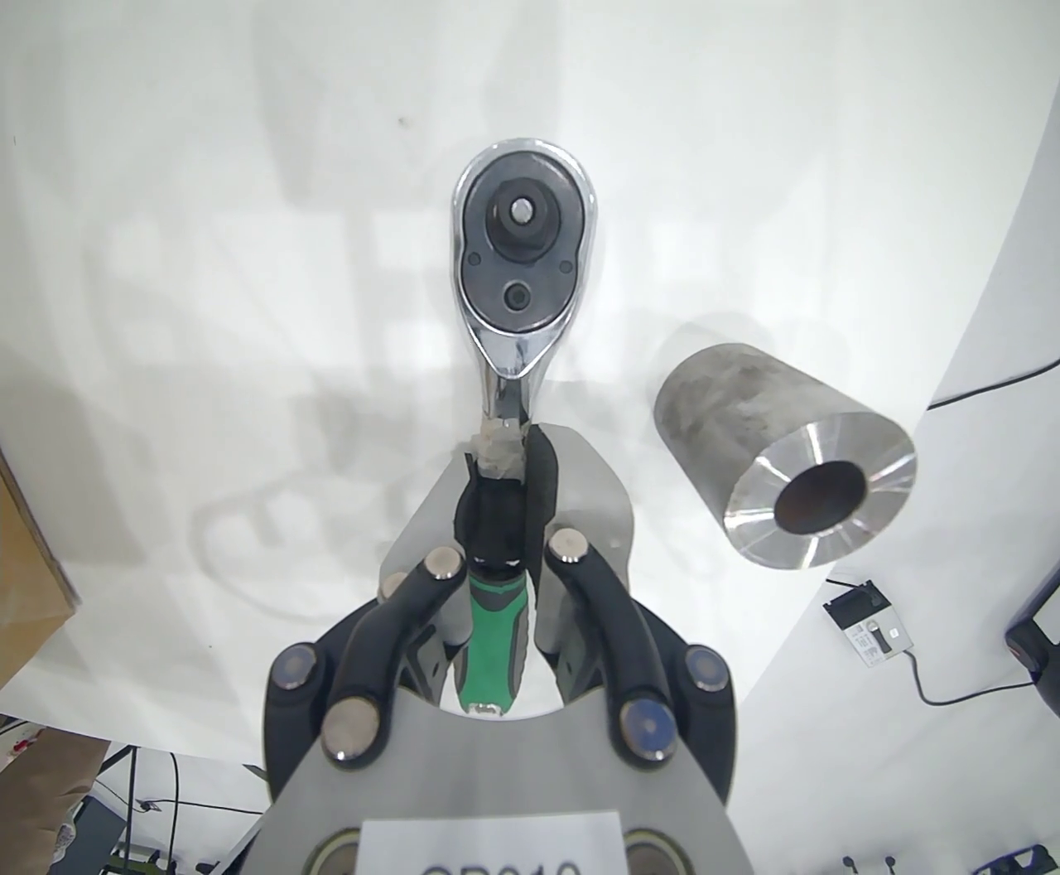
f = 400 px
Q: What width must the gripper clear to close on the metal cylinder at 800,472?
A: 0.040 metres
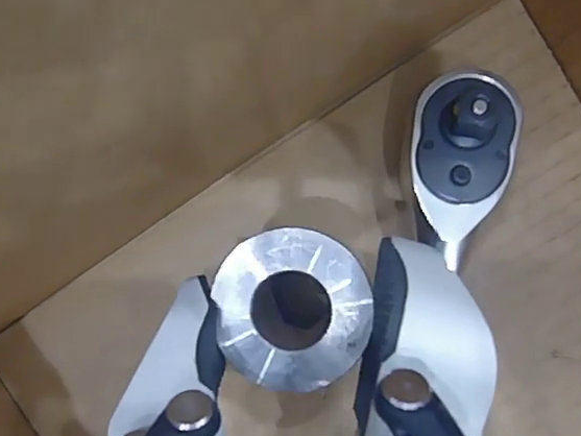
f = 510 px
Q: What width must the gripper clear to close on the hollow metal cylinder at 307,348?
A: 0.034 metres
